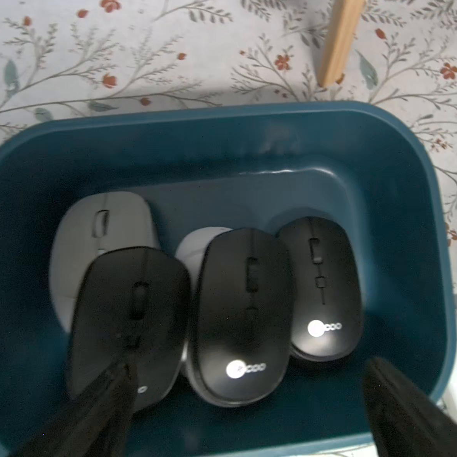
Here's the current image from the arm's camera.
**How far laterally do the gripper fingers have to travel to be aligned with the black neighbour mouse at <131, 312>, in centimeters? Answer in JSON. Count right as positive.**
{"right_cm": -6}

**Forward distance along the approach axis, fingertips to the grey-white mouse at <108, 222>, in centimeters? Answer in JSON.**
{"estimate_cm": 9}

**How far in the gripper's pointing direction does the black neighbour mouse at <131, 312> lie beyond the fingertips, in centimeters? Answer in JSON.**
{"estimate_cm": 3}

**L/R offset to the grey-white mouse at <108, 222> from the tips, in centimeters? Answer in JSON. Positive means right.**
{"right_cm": -9}

